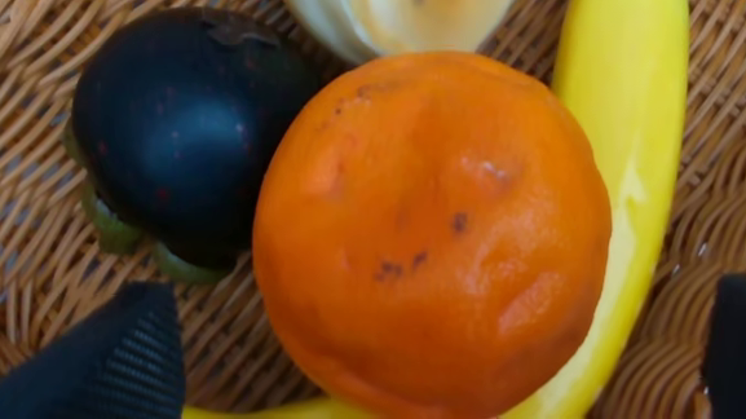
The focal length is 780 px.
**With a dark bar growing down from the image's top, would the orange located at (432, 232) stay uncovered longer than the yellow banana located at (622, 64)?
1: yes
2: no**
1: yes

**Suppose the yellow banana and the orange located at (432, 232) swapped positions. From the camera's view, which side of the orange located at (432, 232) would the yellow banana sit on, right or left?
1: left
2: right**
1: left

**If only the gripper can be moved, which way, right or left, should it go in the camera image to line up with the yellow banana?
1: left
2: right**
2: right

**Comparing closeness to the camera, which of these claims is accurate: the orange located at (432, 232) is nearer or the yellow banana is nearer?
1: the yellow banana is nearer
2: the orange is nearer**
2: the orange is nearer

